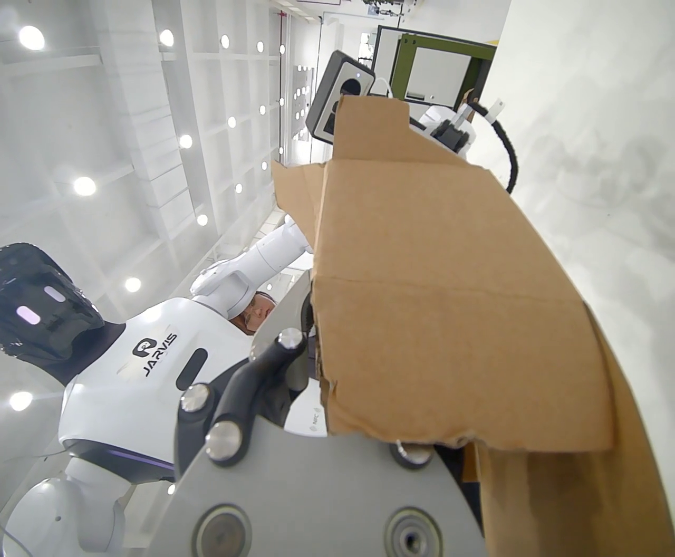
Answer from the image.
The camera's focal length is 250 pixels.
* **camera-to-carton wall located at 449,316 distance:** 0.07 metres
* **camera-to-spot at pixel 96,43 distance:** 2.96 metres
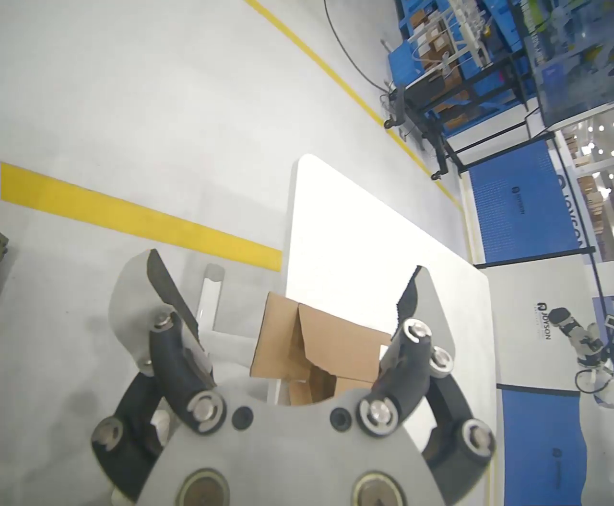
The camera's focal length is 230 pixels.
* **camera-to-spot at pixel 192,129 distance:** 0.88 metres
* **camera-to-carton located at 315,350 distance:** 0.23 metres
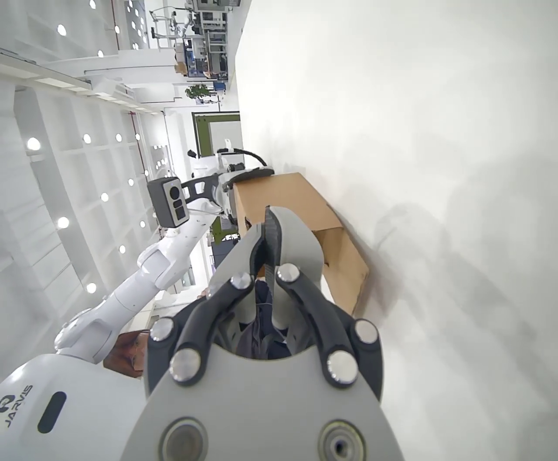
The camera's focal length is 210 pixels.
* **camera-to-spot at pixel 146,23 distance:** 4.93 metres
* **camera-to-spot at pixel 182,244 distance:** 0.51 metres
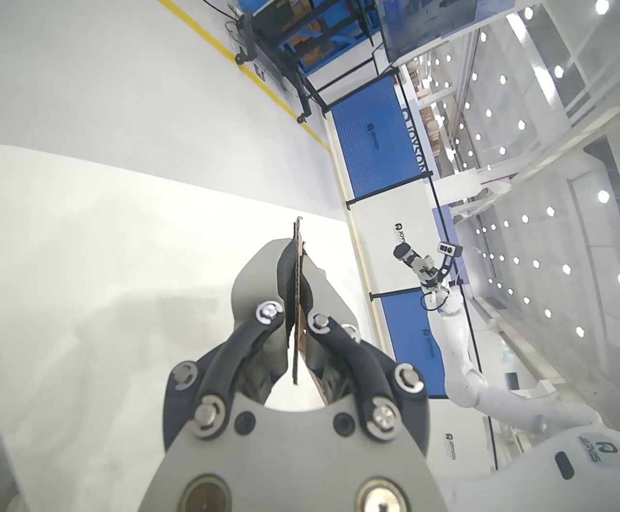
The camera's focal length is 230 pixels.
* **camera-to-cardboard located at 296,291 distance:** 0.12 metres
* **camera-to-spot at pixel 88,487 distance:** 0.16 metres
